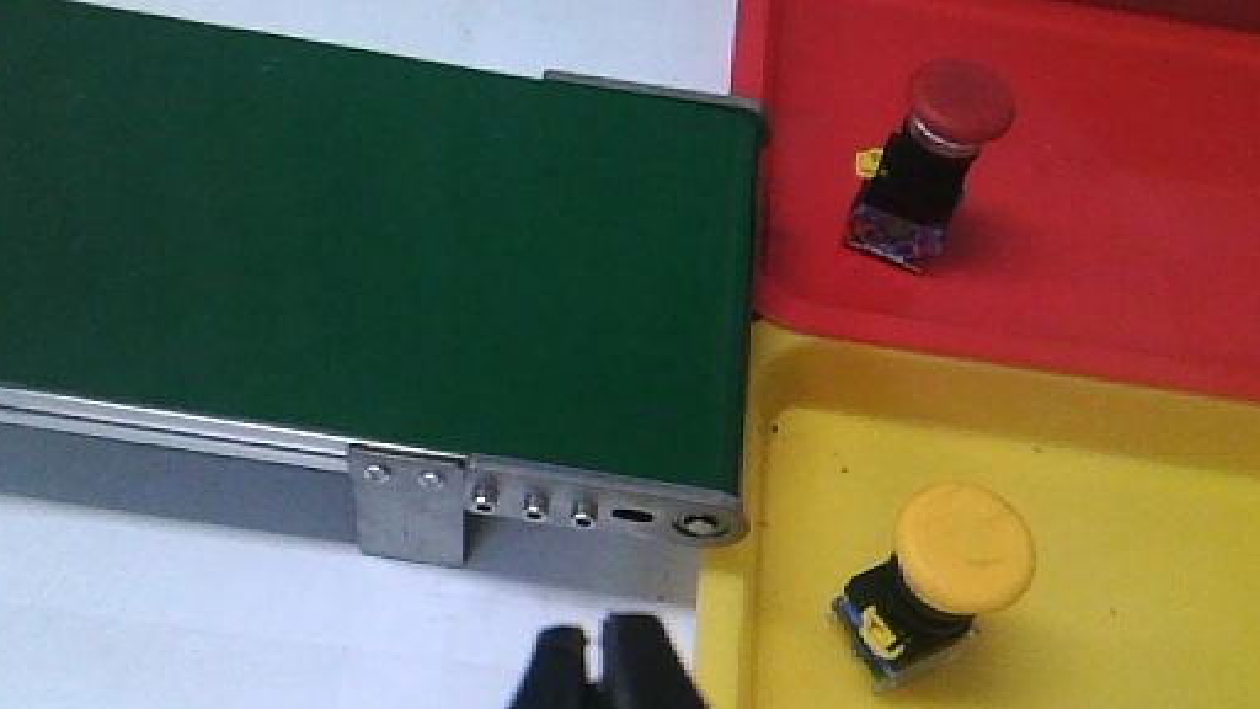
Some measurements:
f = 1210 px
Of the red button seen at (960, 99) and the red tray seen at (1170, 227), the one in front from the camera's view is the red button.
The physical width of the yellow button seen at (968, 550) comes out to 0.036 m.
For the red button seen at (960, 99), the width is 0.036 m.
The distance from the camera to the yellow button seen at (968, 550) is 0.325 m.
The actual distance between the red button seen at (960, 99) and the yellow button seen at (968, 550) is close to 0.168 m.
